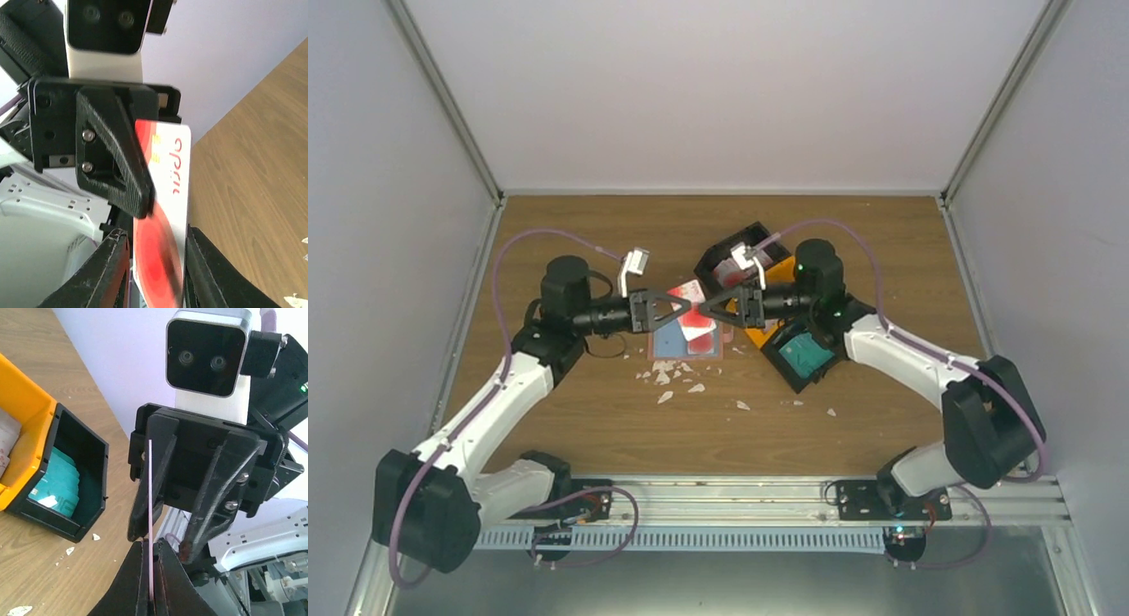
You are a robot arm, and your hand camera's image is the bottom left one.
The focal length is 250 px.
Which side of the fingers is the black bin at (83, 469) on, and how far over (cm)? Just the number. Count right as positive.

-12.1

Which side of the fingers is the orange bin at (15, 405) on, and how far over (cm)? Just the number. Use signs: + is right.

-20.3

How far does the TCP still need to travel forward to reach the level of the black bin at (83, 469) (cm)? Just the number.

33.8

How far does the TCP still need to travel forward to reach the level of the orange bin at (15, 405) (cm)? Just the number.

31.0

